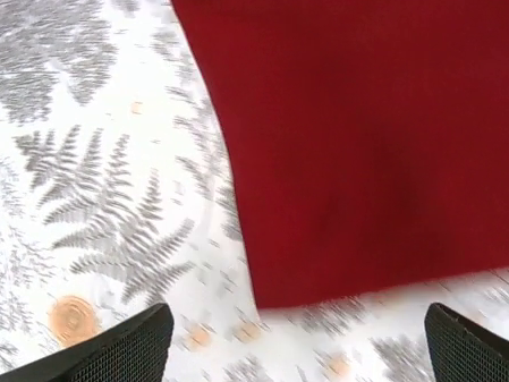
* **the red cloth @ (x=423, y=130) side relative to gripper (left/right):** Right.
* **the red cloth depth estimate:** 245 mm.
